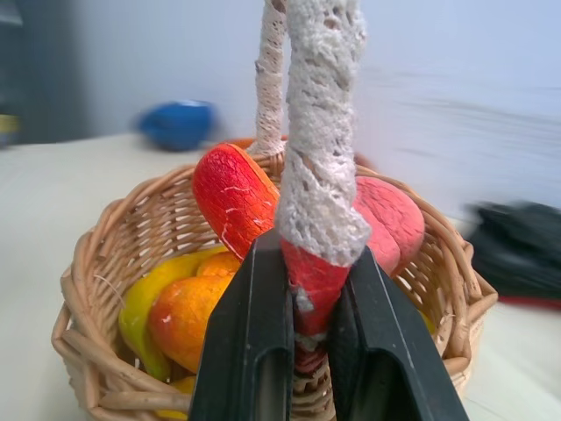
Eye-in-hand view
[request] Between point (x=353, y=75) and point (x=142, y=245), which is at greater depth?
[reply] Point (x=142, y=245)
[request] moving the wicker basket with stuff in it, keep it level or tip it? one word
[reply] Level
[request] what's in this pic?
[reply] A wicker basket of red, pink, orange and yellow fruit-like items sits on a pale surface, with dark gripper fingers in front at a whitish, rough-textured upright piece with a red lower end.
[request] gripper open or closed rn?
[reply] Nearly closed, around the upright piece
